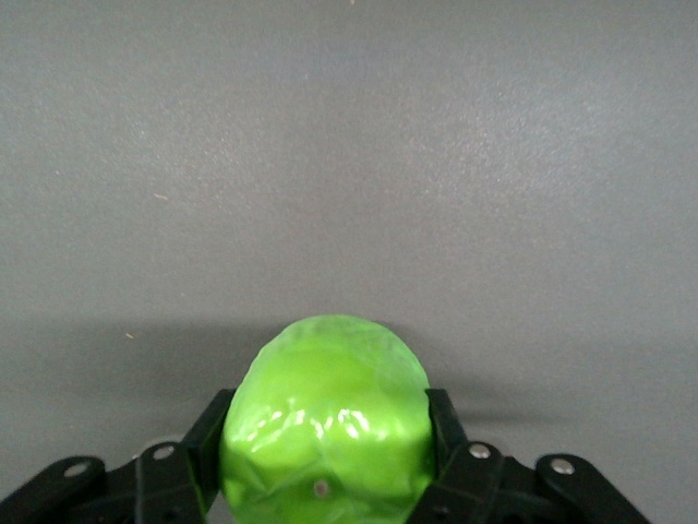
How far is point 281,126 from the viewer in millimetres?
182

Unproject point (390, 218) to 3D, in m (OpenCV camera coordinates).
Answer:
(0.017, -0.019, 0.181)

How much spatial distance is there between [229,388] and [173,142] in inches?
4.31

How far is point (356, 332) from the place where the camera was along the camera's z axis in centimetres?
13.9

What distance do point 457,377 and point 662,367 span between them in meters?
0.087

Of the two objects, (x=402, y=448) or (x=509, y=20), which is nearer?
(x=402, y=448)

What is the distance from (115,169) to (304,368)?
13.0cm

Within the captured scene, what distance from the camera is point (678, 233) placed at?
0.177 metres

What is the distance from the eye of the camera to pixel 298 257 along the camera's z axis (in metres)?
0.182

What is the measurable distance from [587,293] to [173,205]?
0.596ft

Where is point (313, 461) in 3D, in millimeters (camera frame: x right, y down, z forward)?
(-10, 52, 111)

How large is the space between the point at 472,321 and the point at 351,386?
80 mm

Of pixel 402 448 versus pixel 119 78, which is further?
pixel 119 78

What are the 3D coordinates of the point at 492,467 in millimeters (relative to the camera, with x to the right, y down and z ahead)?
(35, 50, 104)

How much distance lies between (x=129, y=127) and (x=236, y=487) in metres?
0.154

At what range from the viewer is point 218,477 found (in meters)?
0.124

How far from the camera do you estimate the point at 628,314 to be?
17.8 cm

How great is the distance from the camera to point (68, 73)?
0.184 metres

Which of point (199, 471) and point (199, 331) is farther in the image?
point (199, 331)

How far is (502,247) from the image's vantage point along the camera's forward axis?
179mm

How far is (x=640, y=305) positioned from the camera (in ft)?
0.583
